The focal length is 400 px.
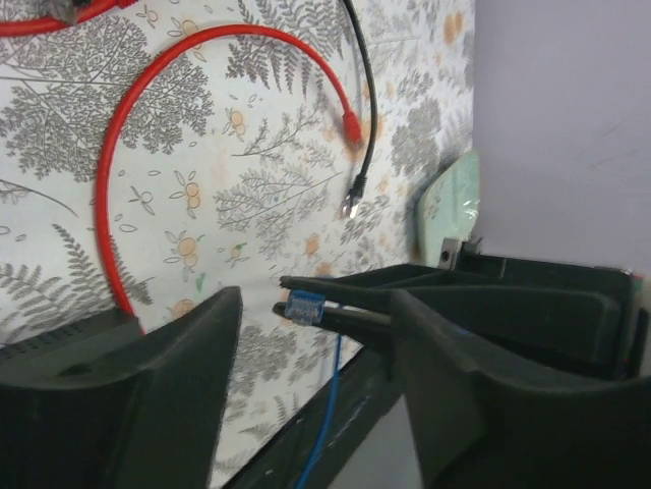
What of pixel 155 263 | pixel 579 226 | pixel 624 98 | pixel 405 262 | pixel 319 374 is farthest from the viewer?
pixel 579 226

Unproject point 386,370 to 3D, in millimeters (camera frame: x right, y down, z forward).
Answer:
(90, 161, 527)

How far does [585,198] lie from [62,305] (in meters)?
0.741

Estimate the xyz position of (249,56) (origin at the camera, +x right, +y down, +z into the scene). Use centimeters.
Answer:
(-4.7, -13.4, 27.7)

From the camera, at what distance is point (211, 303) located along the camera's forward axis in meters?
0.122

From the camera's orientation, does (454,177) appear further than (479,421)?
Yes

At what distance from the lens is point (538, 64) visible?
2.051ft

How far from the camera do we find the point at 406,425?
617 millimetres

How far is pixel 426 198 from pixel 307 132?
229mm

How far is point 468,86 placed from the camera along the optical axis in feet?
2.085

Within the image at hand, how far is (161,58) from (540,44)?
2.047 feet

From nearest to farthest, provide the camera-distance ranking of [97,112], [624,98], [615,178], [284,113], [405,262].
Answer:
[97,112]
[284,113]
[405,262]
[624,98]
[615,178]

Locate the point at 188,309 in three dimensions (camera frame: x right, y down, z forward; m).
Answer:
(-0.086, 0.040, 0.265)

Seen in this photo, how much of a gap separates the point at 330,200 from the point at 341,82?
0.108 metres

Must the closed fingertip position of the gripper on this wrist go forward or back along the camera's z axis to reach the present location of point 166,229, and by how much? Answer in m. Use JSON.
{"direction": "forward", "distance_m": 0.095}

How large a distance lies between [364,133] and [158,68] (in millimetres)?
235

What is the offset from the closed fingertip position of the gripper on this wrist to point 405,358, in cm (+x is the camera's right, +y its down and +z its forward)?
(2.7, 1.4, -3.1)

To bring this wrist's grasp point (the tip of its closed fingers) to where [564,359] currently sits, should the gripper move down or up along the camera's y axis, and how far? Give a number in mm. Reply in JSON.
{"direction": "down", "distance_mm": 20}

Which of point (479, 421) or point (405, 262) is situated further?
point (405, 262)

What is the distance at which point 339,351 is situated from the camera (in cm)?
41.2

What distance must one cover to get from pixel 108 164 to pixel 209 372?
0.494 feet

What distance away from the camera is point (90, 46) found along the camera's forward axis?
7.72 inches

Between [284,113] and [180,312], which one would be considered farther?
[284,113]

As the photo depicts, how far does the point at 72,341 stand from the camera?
0.187 meters

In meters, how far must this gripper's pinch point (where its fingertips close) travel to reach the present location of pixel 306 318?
0.021

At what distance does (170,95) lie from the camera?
9.22 inches

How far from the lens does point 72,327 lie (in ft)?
0.660
